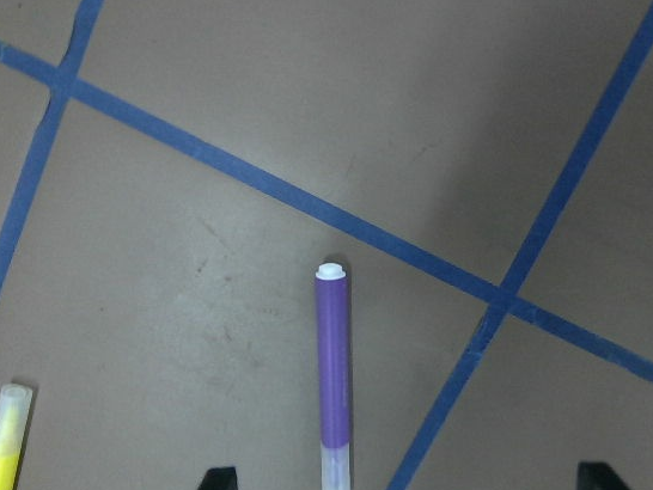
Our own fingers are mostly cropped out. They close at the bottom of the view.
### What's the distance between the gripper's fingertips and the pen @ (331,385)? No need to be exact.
The fingertips are 13 cm from the pen @ (331,385).

